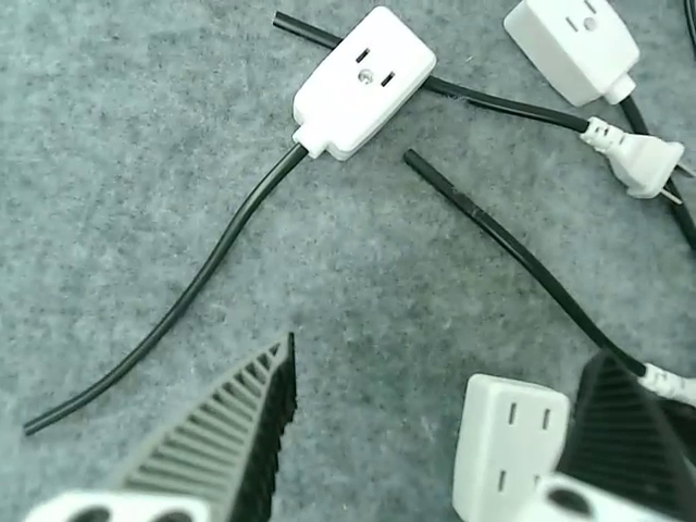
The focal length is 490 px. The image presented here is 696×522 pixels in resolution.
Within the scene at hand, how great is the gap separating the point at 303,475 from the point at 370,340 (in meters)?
0.058

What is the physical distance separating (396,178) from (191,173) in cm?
7.8

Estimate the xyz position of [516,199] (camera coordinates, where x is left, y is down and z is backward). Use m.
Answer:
(-0.071, -0.023, -0.199)

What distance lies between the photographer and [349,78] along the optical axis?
0.565ft

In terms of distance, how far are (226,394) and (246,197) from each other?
10.1 cm

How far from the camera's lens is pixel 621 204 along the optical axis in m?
0.204

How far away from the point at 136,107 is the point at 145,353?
90 mm

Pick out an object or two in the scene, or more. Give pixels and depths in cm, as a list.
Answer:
- plug (636, 163): 19.3 cm
- outlet (510, 448): 17.3 cm

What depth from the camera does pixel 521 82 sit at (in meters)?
0.203

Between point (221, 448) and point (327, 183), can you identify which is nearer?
point (221, 448)

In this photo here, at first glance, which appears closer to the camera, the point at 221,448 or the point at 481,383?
the point at 221,448

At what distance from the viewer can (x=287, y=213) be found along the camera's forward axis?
0.187 m

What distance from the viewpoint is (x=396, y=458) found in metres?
0.196

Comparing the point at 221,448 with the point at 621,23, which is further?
the point at 621,23

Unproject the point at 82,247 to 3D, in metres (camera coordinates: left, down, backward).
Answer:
(0.093, -0.004, -0.180)

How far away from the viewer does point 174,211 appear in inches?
7.24

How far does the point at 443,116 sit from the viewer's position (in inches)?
7.60

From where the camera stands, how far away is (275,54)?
0.617 feet
